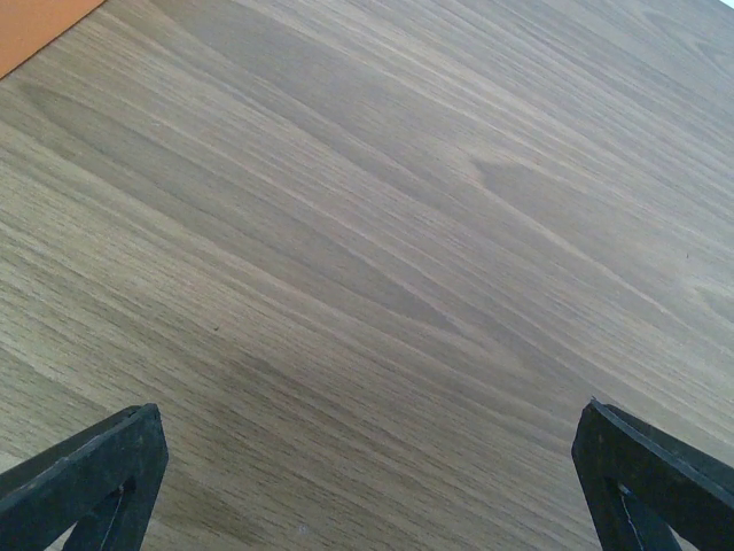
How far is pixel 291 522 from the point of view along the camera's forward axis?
0.12 m

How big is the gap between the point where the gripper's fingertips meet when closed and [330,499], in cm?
3.9

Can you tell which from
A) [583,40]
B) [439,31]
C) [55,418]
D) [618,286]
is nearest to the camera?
[55,418]

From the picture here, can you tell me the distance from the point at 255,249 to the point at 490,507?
105 mm

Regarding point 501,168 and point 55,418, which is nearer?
point 55,418

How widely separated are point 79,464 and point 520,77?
0.22m

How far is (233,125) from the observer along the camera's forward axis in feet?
0.51

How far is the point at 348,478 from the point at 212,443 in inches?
1.49

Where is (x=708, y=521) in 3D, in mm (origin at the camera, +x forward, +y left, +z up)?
(60, -45, -33)

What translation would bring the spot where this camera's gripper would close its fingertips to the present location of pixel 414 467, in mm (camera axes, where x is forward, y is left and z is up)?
(34, -13, -22)

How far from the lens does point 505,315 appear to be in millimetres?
157

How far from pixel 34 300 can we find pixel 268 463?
77 millimetres

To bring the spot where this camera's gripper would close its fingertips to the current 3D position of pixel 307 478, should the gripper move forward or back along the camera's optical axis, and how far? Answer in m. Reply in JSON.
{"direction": "forward", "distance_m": 0.026}

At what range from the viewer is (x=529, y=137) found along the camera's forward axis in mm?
193

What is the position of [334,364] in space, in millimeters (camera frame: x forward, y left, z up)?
(135, 10, -26)

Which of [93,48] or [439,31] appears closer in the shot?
[93,48]

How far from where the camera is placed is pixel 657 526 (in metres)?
0.08

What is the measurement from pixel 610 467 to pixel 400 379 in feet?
0.22

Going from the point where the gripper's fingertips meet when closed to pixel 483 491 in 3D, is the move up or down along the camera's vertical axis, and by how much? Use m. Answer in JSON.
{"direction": "down", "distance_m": 0.031}

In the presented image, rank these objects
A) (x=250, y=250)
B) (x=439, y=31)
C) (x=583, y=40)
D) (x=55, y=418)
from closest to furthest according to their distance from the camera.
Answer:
(x=55, y=418), (x=250, y=250), (x=439, y=31), (x=583, y=40)

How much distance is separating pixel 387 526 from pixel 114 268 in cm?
10.6

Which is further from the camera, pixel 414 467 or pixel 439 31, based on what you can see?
pixel 439 31

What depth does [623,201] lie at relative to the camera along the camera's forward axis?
0.19 m

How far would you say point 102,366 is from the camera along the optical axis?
0.388 ft

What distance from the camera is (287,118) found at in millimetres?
163

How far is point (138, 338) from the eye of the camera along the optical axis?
12.3 cm

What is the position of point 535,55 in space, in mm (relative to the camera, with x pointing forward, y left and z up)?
(215, -80, 107)
